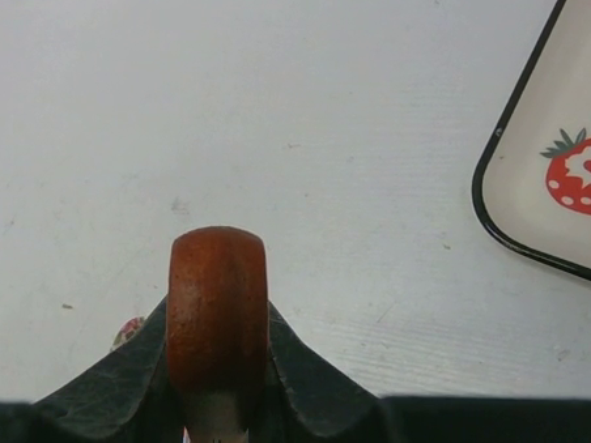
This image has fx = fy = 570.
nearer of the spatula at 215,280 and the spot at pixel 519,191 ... the spatula at 215,280
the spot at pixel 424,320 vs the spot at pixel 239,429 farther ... the spot at pixel 424,320
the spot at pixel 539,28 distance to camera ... 39 centimeters
